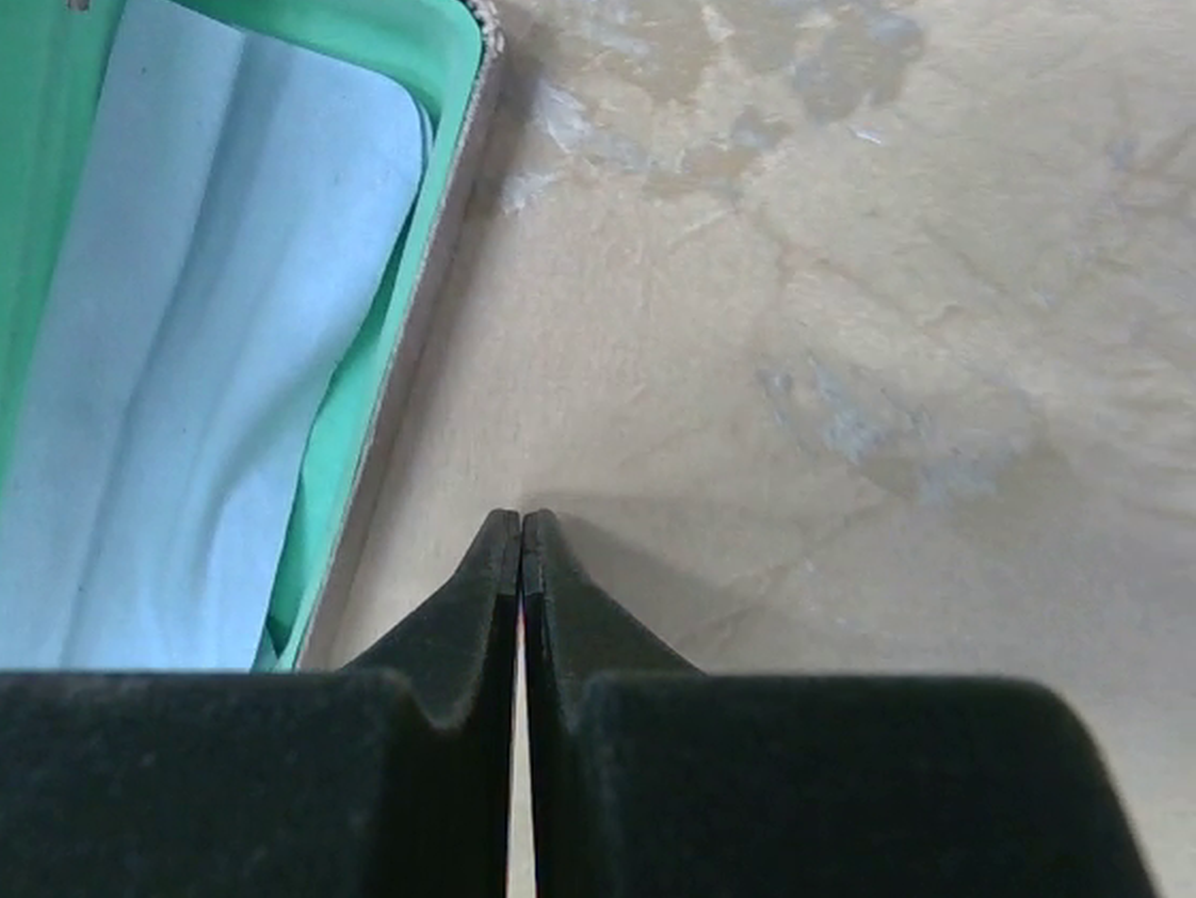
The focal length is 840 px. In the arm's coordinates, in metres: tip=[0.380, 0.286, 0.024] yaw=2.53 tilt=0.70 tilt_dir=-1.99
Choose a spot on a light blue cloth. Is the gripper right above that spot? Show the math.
Light blue cloth: at (254, 167)
Where the gripper would land: (528, 516)
Gap right in the image: about -0.042 m
Gap up in the image: about 0.062 m
Image right, in the arm's axes = (cos(yaw), sin(yaw)) = (cos(2.53), sin(2.53)) = (-0.819, 0.574)
Image up, in the arm's axes = (-sin(yaw), cos(yaw)) = (-0.574, -0.819)
Move = gap right * image right + gap up * image up = -0.042 * (-0.819, 0.574) + 0.062 * (-0.574, -0.819) = (-0.001, -0.075) m
Target = tip + move = (0.380, 0.286) + (-0.001, -0.075) = (0.379, 0.211) m
Length of the move = sqrt((-0.001)^2 + (-0.075)^2) = 0.075 m
Lined up (within 0.02 m)? 0.075 >= 0.02, so no
